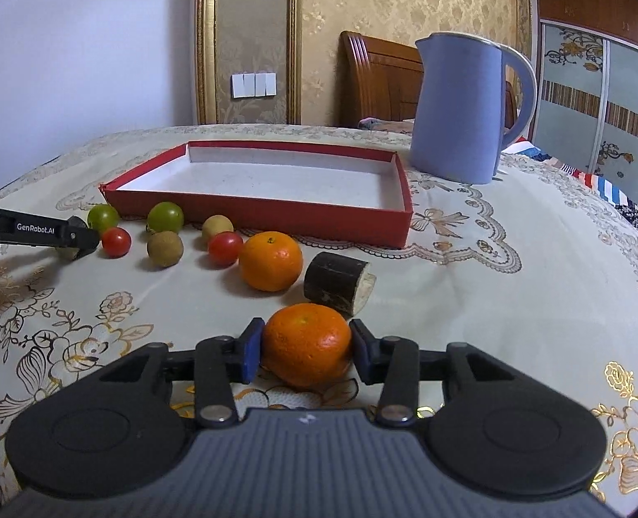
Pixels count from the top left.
how far away is the tray near [273, 215] from the orange near [307, 343]
I need it in centimetres. Tell me briefly.

approx 15.7 centimeters

Which is nearest the camera out of the orange near [307, 343] and the blue kettle near [464, 107]? Answer in a sentence.

The orange is in front.

how far the point at [111, 280] from the point at [521, 331]
I need it in centimetres. Answer in a sentence.

My estimate is 29.9 centimeters.

What's the range from the camera to the point at [521, 331] (centimetres)? Tell me briefly.

Approximately 17.1 centimeters.

Does the tray near [273, 215] appear closer to the camera than the point at [280, 104] in this picture?

Yes.

In this picture, how far from the camera is the point at [458, 367] (centimetres)? Tell me briefly.

7.6 centimeters or so.

